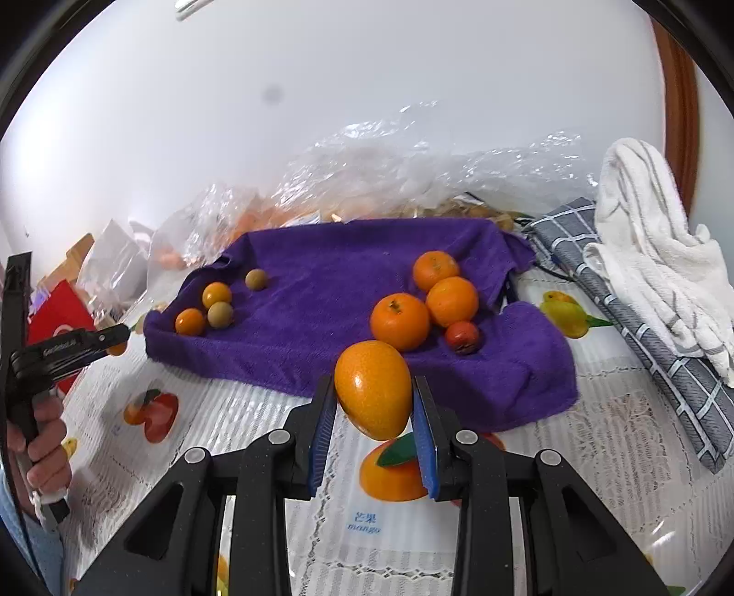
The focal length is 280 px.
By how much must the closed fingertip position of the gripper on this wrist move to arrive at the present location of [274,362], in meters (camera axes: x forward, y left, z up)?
(0.047, 0.065, 0.004)

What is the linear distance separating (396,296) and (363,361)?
0.315 ft

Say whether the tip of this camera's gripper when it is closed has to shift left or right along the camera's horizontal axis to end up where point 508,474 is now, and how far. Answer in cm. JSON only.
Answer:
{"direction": "right", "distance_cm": 3.7}

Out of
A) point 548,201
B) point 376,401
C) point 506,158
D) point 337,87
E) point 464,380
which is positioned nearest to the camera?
point 376,401

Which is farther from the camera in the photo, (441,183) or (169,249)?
(169,249)

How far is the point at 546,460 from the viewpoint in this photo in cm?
6.1

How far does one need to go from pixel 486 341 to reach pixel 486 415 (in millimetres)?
62

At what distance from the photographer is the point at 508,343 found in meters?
0.163

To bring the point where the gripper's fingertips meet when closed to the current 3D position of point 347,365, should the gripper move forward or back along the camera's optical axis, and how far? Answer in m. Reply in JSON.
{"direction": "back", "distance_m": 0.019}

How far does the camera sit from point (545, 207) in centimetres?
29.5

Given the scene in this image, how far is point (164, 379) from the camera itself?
218 mm

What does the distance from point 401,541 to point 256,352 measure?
14.7 cm

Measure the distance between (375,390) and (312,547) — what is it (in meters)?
0.100

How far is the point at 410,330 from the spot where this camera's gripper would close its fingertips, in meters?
0.066

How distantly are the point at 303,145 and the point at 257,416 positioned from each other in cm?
38.6

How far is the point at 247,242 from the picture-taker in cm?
35.8

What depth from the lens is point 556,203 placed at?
283mm

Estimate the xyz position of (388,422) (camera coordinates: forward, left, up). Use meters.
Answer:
(0.101, -0.006, -0.041)

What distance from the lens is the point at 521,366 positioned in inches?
5.36

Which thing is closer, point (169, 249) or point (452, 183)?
point (452, 183)

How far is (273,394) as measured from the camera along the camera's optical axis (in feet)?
0.631

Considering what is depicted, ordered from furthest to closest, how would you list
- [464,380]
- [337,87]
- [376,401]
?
[337,87] → [464,380] → [376,401]

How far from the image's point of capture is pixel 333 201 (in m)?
0.359

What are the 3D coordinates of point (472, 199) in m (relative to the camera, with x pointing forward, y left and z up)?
(0.327, -0.128, 0.145)

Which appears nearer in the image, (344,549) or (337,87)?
(344,549)

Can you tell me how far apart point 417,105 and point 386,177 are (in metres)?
0.105

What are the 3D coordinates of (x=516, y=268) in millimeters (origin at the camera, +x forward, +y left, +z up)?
(258, -145, 44)
